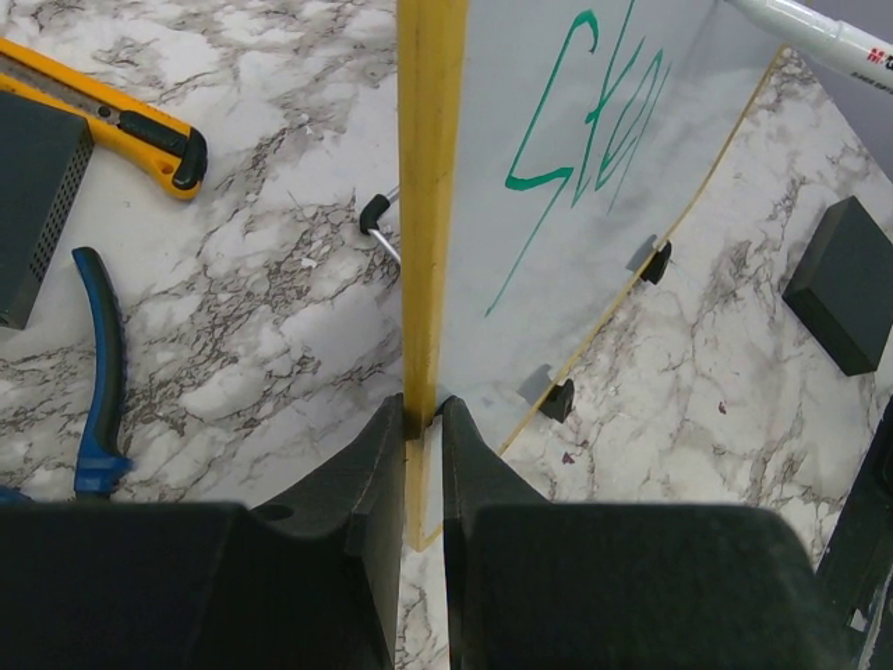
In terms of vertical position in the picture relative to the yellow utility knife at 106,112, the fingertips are further down.
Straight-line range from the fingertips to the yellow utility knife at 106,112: 241 mm.
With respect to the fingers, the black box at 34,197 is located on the left.
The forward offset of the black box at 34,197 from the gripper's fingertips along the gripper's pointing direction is 120 mm.
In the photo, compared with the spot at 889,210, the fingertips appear lower.
